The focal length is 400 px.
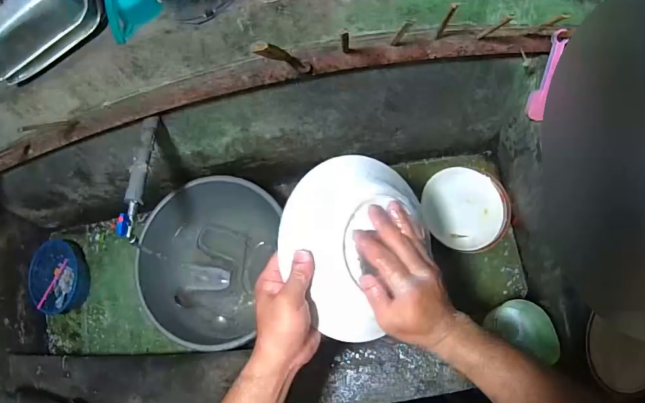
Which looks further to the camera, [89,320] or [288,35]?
[89,320]

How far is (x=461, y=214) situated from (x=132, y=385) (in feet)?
2.721

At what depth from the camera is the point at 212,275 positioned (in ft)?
2.961

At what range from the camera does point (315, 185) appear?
451 mm

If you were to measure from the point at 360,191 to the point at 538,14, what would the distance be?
40.8 centimetres

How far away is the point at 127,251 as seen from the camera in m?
1.020

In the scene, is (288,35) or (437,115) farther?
(437,115)

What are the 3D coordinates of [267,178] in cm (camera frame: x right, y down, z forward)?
(-12.7, -5.5, 92.0)

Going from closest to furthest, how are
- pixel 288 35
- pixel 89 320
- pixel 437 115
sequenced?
pixel 288 35
pixel 437 115
pixel 89 320

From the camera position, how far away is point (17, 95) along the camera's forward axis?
0.530 metres

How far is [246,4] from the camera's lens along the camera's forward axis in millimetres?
476

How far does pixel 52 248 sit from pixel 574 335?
1.388m

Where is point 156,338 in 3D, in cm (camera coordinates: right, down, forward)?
(-44.1, 34.9, 93.1)

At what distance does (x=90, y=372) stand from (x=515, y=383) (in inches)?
33.40

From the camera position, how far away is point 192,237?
93.0 cm

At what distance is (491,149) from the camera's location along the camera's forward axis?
3.041 feet

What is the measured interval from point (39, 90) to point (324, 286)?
22.61 inches

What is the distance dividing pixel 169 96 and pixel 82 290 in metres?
0.750

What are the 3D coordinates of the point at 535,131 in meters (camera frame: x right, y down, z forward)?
(0.409, -0.141, 0.686)

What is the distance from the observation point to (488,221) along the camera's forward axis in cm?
88.5

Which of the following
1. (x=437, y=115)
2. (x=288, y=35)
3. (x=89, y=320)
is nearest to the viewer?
(x=288, y=35)

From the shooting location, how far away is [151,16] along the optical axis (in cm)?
48.0
